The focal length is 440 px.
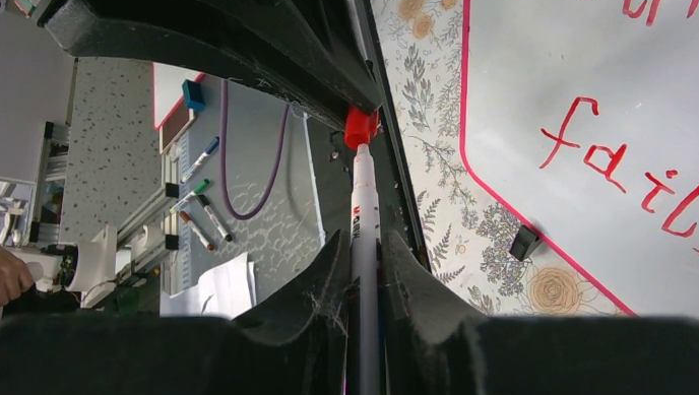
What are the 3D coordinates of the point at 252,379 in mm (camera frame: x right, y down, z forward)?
(-9, 17, 42)

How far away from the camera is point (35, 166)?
2.09m

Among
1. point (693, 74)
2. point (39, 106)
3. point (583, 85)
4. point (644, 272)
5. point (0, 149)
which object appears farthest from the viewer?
point (39, 106)

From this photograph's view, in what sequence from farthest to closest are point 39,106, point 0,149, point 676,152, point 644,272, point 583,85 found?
point 39,106 > point 0,149 > point 644,272 > point 583,85 > point 676,152

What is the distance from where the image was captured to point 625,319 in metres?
0.03

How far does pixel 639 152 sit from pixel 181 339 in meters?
0.25

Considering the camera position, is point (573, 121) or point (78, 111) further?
point (78, 111)

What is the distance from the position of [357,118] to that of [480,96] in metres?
0.16

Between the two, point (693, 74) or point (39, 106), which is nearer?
point (693, 74)

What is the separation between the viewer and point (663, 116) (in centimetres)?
19.9

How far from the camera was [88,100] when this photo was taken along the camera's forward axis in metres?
2.28

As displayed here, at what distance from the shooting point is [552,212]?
12.08 inches

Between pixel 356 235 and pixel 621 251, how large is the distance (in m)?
0.20

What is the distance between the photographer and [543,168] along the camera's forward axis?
29.4 cm

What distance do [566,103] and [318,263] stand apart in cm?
20.6

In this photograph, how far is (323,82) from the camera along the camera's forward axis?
180 millimetres

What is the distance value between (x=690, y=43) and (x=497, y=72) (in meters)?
0.13

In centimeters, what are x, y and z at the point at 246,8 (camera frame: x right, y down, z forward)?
(-3.4, -6.2, 14.3)

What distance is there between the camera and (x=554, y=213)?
306mm

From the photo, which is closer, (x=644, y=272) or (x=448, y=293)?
(x=448, y=293)

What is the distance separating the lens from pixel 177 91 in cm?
94.7

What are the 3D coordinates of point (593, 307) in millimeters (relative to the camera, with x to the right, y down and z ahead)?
(183, 82, 322)

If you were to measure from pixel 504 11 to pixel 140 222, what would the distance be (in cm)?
88.7
